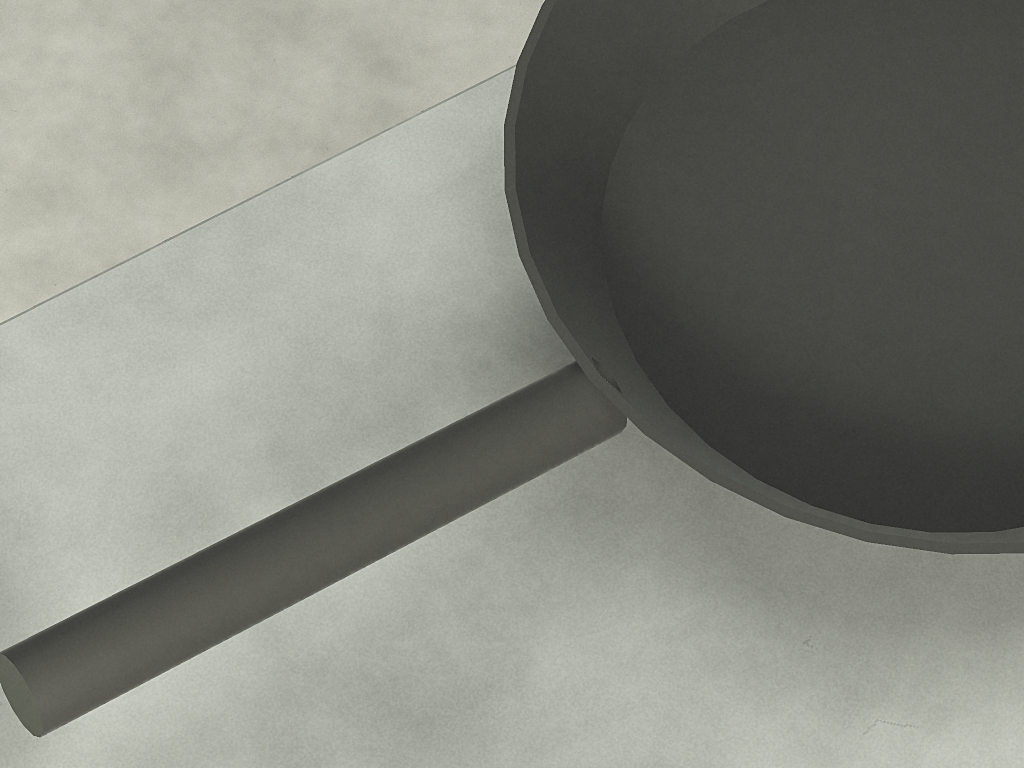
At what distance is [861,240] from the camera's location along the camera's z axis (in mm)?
809

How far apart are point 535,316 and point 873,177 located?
0.105 meters

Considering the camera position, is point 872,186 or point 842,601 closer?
point 842,601

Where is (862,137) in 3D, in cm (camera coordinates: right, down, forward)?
(10.0, -7.0, 82.7)

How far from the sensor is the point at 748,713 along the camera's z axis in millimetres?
743

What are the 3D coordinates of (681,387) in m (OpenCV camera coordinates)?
(0.046, 0.001, 0.786)

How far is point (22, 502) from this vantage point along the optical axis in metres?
0.775

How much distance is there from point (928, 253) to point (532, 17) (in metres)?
1.048

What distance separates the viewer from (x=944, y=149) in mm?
824

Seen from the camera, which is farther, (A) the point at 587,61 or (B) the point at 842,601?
(A) the point at 587,61

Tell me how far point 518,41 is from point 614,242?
3.374ft

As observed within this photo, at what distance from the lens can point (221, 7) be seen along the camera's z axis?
1838 millimetres

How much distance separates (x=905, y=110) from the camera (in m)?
0.831

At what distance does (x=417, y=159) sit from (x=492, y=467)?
13.7 centimetres

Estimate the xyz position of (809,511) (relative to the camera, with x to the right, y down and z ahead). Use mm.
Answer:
(75, 32, 731)

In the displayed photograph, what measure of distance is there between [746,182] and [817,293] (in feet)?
0.135

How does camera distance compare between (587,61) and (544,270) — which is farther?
(587,61)

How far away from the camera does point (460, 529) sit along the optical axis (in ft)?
2.525

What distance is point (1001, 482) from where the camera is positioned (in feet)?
2.529

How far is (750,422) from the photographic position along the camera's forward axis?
0.781 meters

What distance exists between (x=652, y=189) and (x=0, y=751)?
23.9 cm
